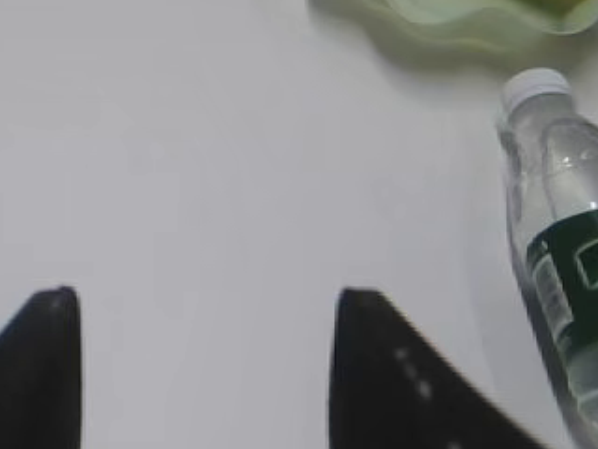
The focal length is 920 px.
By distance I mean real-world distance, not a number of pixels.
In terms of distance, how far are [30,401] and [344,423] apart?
0.128 ft

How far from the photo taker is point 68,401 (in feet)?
0.359

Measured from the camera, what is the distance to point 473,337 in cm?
40.8

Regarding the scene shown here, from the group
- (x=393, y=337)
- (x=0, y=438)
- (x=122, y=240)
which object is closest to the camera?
(x=0, y=438)

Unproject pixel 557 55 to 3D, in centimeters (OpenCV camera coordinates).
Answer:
(14.1, -9.4, 52.0)

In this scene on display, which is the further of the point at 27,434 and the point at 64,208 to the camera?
the point at 64,208

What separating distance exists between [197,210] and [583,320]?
17.0 centimetres

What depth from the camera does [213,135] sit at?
46.1 cm

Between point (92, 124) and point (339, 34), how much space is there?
0.151 meters

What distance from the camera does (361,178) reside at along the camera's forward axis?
0.454 meters

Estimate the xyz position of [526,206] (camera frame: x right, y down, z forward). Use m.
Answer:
(0.097, -0.009, 0.417)

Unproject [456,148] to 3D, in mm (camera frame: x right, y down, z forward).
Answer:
(78, -38, 471)

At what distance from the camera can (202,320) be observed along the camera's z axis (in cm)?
39.8

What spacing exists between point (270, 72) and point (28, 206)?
0.494ft

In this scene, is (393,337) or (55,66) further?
(55,66)

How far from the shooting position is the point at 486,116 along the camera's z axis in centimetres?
48.7

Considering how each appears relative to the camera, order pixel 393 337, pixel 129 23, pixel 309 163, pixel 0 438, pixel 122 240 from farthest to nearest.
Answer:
1. pixel 129 23
2. pixel 309 163
3. pixel 122 240
4. pixel 393 337
5. pixel 0 438

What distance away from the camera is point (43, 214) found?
1.382 ft

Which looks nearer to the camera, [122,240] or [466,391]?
[466,391]

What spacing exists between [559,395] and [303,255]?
4.58 inches

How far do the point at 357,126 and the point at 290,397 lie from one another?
0.506 feet

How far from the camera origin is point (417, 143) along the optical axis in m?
0.471

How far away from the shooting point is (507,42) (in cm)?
50.3
